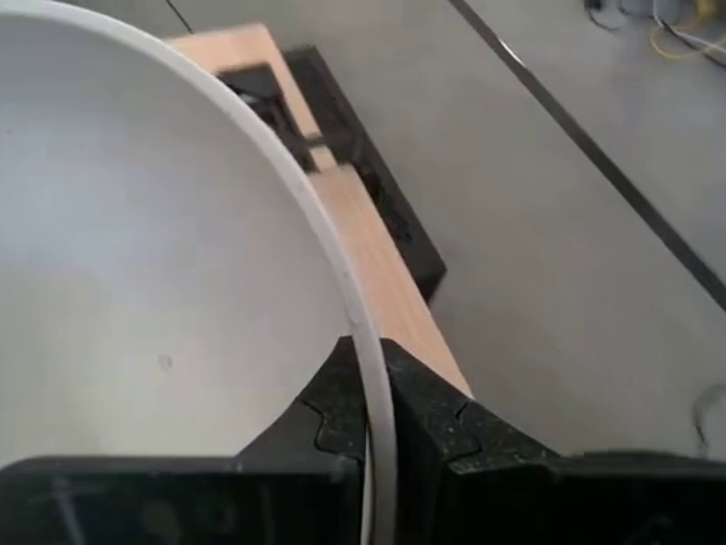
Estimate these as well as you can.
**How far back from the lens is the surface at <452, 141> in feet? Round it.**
Approx. 6ft.

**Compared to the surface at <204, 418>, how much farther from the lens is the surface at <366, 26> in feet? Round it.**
Approx. 7ft.

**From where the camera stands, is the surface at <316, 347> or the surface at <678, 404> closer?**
The surface at <316, 347>.

